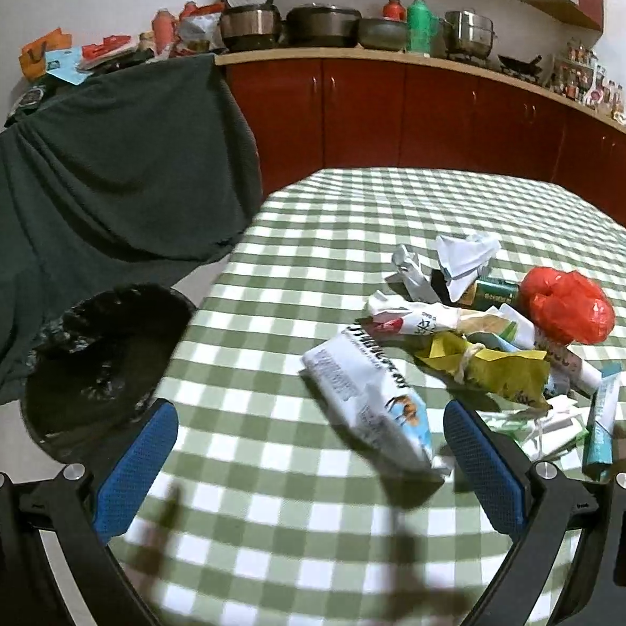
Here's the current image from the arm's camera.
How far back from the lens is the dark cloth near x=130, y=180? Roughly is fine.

Around 105 centimetres.

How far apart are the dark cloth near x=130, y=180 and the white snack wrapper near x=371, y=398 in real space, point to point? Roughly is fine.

Around 129 centimetres.

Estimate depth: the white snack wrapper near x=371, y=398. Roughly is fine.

Around 14 centimetres.

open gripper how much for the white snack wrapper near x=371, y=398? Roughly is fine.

Around 4 centimetres.

